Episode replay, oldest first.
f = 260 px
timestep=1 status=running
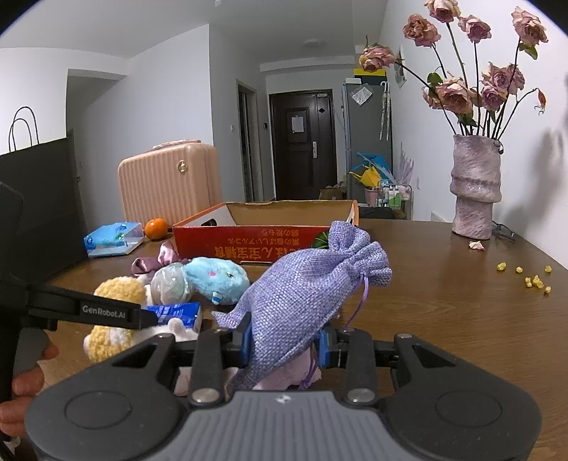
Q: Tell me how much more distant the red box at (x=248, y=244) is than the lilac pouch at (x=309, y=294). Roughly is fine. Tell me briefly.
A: The red box at (x=248, y=244) sits 12 in further back.
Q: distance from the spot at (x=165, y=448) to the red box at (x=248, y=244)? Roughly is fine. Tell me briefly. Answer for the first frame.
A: Close to 16 in.
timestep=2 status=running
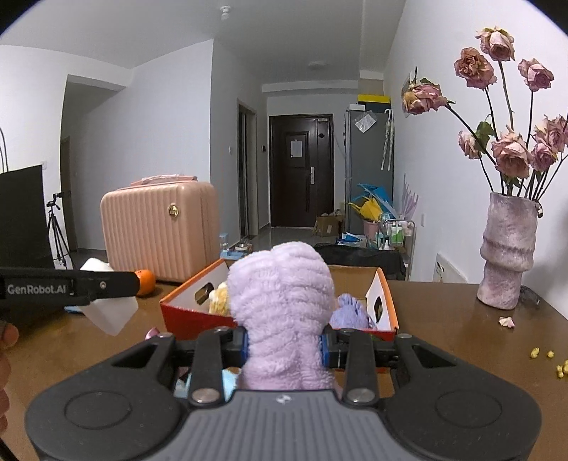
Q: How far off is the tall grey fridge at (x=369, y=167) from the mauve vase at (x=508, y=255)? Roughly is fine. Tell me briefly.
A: That's roughly 104 in.
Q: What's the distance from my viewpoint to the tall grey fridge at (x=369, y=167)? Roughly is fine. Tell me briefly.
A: Depth: 109 in.
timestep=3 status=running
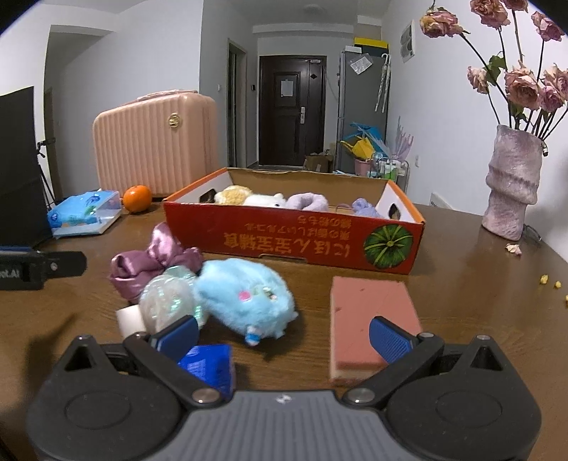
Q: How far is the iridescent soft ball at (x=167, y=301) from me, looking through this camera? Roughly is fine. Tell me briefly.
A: Roughly 7 in.
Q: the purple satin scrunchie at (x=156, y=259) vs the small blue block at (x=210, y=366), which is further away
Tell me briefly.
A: That's the purple satin scrunchie.
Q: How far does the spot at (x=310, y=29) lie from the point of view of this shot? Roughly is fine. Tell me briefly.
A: About 124 in.
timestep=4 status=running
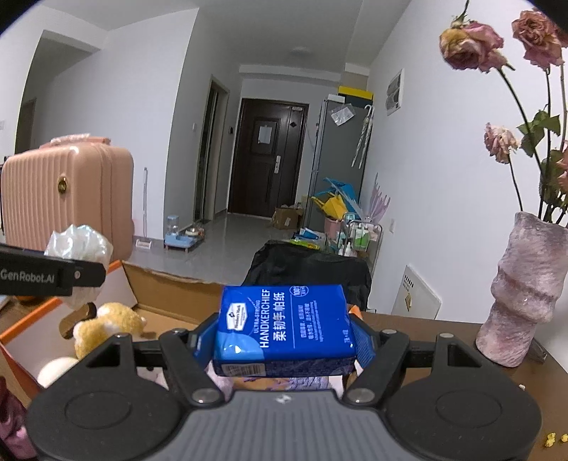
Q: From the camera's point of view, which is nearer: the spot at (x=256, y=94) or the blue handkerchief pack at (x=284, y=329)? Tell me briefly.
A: The blue handkerchief pack at (x=284, y=329).
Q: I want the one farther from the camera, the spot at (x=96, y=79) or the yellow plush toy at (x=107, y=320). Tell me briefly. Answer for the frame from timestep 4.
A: The spot at (x=96, y=79) lies farther out.
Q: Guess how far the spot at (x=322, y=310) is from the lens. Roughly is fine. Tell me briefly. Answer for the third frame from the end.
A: The spot at (x=322, y=310) sits about 4 in away.
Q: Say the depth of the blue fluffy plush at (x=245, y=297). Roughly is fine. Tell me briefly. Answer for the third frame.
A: It's roughly 7 in from the lens.
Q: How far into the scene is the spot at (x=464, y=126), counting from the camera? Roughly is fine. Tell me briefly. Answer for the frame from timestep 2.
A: I'd say 36 in.
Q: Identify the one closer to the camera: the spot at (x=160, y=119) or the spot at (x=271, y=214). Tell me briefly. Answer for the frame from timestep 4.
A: The spot at (x=160, y=119).
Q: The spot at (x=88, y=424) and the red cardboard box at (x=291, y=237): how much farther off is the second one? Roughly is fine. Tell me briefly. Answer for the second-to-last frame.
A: That's about 11 in.
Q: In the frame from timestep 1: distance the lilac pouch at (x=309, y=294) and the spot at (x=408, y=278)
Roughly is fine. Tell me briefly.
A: approx 12 in
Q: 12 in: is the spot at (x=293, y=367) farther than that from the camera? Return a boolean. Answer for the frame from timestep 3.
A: False
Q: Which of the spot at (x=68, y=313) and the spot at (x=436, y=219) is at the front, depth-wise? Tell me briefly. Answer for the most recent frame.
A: I'd say the spot at (x=68, y=313).
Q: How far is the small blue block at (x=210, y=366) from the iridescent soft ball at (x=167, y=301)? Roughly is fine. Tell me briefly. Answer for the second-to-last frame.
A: Around 2 in, point to point.
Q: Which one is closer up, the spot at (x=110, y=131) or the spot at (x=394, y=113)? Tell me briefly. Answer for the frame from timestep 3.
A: The closer one is the spot at (x=110, y=131).
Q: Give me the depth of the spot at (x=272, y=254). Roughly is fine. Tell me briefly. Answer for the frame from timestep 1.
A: Looks like 17 in.
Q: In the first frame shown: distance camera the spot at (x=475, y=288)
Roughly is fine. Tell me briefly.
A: It's about 12 in away.
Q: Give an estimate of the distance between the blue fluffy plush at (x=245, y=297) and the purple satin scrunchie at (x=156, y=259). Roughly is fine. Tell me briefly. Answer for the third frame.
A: Just about 5 in.
